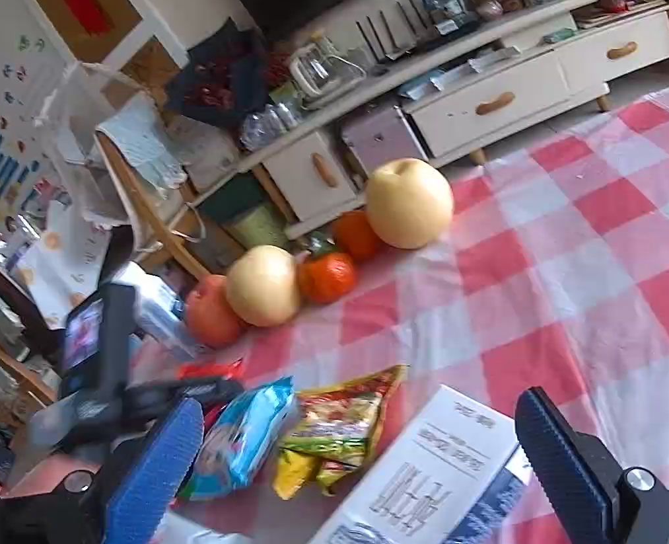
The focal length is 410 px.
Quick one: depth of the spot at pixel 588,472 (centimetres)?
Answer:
approx. 6.7 cm
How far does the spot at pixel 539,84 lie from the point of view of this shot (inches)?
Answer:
approx. 44.2 in
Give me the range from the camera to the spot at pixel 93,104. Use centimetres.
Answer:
approx. 159.8 cm
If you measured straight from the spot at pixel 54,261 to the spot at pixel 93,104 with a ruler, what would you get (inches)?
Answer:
approx. 33.6 in
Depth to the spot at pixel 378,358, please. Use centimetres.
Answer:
approx. 29.2 cm
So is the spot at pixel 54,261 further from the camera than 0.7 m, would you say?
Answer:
yes
